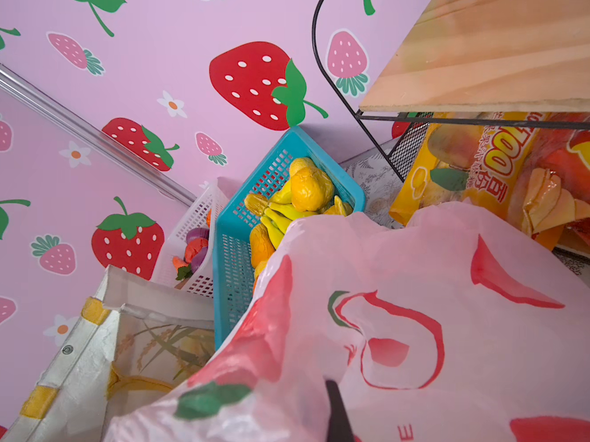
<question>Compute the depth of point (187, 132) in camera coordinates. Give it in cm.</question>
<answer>Approximately 73 cm.</answer>
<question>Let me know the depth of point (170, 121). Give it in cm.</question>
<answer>Depth: 72 cm.</answer>
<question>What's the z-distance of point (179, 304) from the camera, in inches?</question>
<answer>Roughly 19 in from the viewpoint.</answer>
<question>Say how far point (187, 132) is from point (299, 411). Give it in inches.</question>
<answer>I'd say 29 in.</answer>
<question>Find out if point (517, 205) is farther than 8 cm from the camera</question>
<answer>yep</answer>
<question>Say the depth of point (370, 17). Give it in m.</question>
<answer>It's about 0.41 m away.</answer>
